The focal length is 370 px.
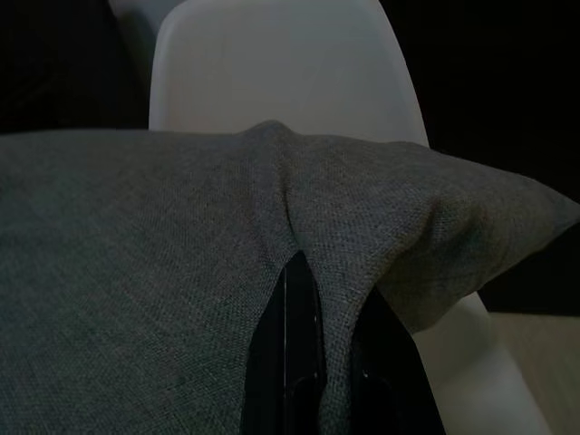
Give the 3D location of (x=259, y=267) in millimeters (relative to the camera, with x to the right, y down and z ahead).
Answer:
(-9, 16, 110)

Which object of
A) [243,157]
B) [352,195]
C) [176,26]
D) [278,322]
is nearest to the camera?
[278,322]

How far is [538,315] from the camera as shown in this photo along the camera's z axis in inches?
35.03

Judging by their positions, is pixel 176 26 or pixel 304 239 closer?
pixel 304 239

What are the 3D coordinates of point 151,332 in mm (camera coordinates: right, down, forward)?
(-36, 31, 96)

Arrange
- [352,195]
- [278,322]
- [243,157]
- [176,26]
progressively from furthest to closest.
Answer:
[176,26] > [243,157] > [352,195] > [278,322]

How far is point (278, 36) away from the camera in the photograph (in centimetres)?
41.3

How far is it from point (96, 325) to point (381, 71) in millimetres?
391

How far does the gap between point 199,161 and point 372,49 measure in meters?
0.322

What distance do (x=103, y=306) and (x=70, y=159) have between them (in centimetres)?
8.1

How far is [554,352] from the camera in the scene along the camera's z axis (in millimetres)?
838

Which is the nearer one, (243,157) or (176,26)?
(243,157)

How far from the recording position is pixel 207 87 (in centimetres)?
41.4

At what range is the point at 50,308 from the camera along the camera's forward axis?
0.108 meters

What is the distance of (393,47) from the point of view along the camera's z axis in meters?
0.397

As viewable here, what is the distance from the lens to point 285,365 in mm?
67

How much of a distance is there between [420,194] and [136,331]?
86 millimetres

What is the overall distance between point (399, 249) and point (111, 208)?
10.2cm

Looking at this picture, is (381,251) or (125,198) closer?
(381,251)

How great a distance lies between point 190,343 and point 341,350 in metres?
0.042

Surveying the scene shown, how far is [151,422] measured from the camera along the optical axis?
0.084 meters

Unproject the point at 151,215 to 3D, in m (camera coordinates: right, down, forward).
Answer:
(-0.049, 0.001, 0.131)

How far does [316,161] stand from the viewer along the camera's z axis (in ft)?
0.425
